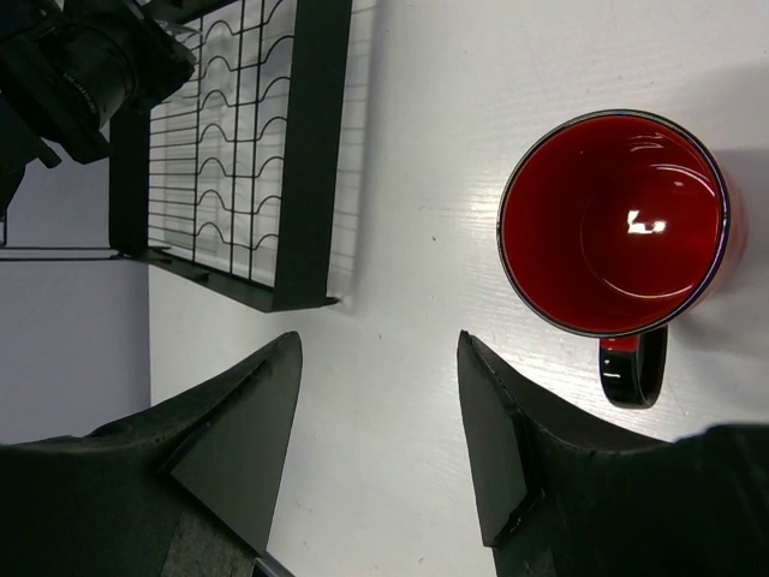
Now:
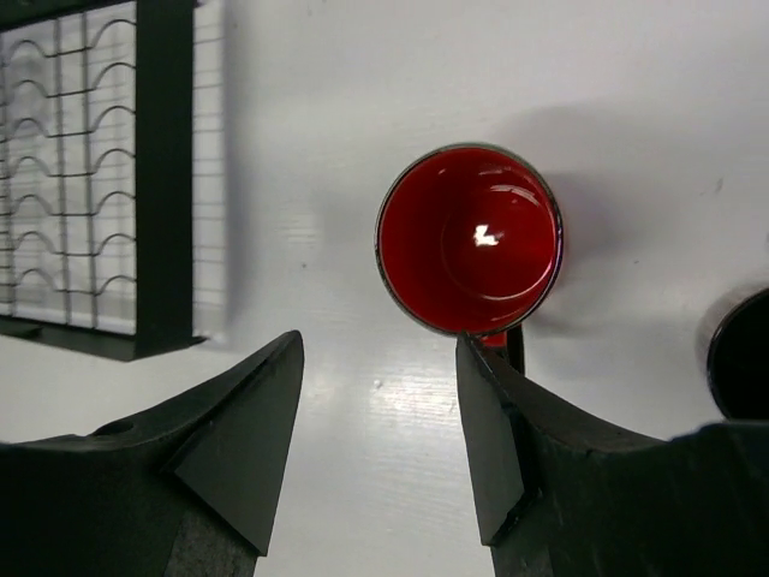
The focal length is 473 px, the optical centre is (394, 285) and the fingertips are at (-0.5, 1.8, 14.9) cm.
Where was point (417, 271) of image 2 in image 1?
[546, 256]
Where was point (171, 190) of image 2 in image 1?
[315, 157]
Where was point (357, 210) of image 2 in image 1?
[495, 184]
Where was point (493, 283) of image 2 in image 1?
[641, 278]
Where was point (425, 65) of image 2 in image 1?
[588, 21]
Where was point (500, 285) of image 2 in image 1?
[650, 282]
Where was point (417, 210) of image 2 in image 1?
[553, 188]
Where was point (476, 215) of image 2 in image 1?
[629, 198]
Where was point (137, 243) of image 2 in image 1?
[280, 205]
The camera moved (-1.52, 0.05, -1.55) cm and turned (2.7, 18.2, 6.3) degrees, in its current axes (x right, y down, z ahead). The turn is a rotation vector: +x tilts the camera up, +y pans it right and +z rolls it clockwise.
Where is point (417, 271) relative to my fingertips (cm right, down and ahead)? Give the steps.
Same point in image 1: (546, 256)
Lens distortion: small
Without the rotation = (546, 256) rotated by (-2.7, -18.2, -6.3) degrees = (388, 272)
Parallax in x = 388 - 417 = -29 px
Pixels from centre = 388 - 394 = -6 px
Depth = (focal length * move right - pixels from centre * move ahead) / parallax = (473 * (-1.52) - (-6) * (-1.55)) / (-29) = (-718.96 - 9.3) / (-29) = -728.26 / (-29) = 25.1 cm
Right of the camera = (x - centre x) * depth / focal length = (417 - 394) * 25.1 / 473 = 1.2 cm
Down from the camera = (y - centre y) * depth / focal length = (271 - 285) * 25.1 / 473 = -0.7 cm
Offset = (right, down, depth) - fingertips = (1.2, -0.7, 25.1) - (-0.5, 1.8, 14.9) = (1.7, -2.5, 10.2) cm
Is that point where the fingertips would close? no
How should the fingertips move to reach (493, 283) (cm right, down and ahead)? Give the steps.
Same point in image 1: (641, 278)
Lens distortion: small, but the shift is too small to rely on once the turn is undone
Estimated depth: about 28.5 cm
Right of the camera = (x - centre x) * depth / focal length = (493 - 394) * 28.5 / 473 = 6.0 cm
Down from the camera = (y - centre y) * depth / focal length = (283 - 285) * 28.5 / 473 = -0.1 cm
Offset = (right, down, depth) - fingertips = (6.0, -0.1, 28.5) - (-0.5, 1.8, 14.9) = (6.5, -1.9, 13.6) cm
Is that point where the fingertips would close? no
